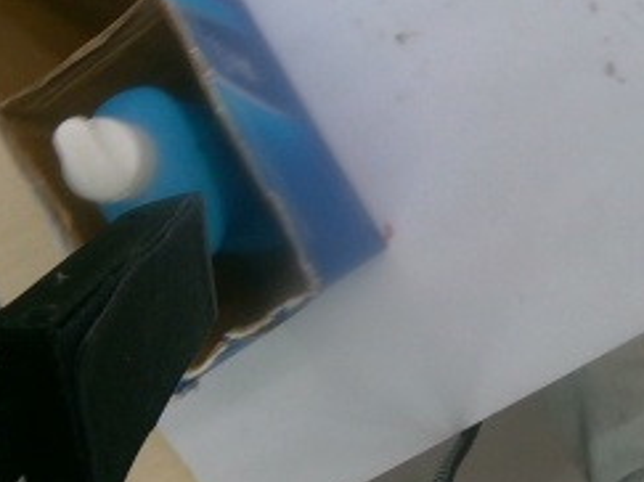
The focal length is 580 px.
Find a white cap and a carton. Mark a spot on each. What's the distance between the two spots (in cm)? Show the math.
White cap: pixel (104, 149), depth ≈ 21.8 cm
Carton: pixel (91, 9), depth ≈ 39.1 cm
Difference across the image ≈ 14.4 cm
Depth difference = 39.1 - 21.8 = 17.3 cm
Distance = √(difference across the image² + depth difference²) = √(14.4² + 17.3²) = 22.5 cm
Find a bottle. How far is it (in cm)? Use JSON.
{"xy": [144, 154], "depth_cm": 22.9}
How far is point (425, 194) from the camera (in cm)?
39.9
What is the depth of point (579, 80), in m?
0.387
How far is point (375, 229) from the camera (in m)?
0.398
